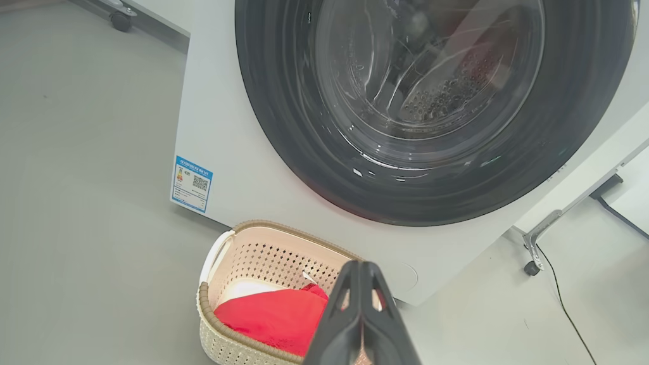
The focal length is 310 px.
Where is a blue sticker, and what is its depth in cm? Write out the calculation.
Location: (191, 176)
Endpoints: (173, 181), (210, 188)
Apparent size = √((210 - 173)² + (188 - 181)²) = 38 px
Real size ≈ 6.7 cm
Distance = focal length · real size / apparent size = 310 · 6.7 / 38 = 54.7 cm
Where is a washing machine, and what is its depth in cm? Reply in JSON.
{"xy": [390, 115], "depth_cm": 46.5}
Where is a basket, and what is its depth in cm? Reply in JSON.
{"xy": [261, 255], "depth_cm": 52.9}
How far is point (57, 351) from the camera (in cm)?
36.7
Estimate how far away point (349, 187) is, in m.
0.46
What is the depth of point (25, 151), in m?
0.52
